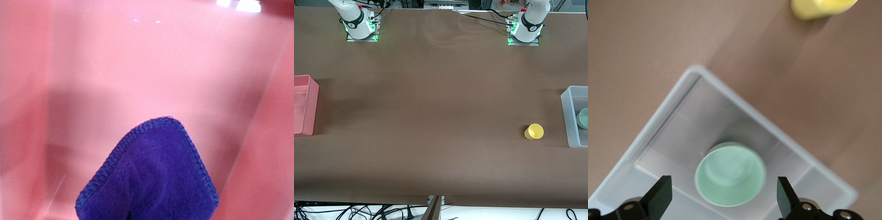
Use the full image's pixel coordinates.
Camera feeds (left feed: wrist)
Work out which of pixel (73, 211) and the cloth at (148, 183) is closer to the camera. I'd say the cloth at (148, 183).
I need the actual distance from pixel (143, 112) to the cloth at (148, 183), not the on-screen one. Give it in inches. About 5.6 in apart.
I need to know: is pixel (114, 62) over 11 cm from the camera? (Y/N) Y
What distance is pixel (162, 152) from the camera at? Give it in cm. About 14.4 cm from the camera.
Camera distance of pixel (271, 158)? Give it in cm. Approximately 24.7 cm.
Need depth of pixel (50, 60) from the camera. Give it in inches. Maybe 10.2 in.
